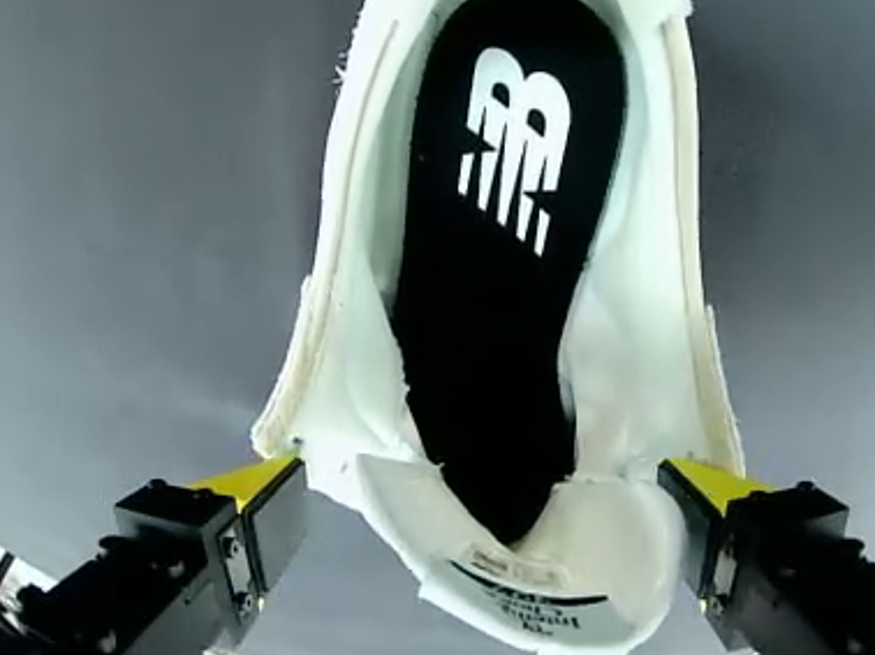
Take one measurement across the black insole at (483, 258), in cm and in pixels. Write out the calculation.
Physical size ≈ 5.6 cm
Edges: (402, 246), (582, 274)
Size in the image = √((582 − 402)² + (274 − 246)²) = 182 px
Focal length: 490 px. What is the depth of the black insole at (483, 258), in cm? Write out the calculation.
Distance = focal length × physical size / size in the image = 490 × 5.6 / 182 = 15.1 cm
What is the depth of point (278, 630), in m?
0.318
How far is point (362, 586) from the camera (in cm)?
28.0
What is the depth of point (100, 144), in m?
0.161
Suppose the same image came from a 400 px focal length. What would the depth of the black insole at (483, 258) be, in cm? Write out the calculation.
Distance = focal length × physical size / size in the image = 400 × 5.6 / 182 = 12.3 cm
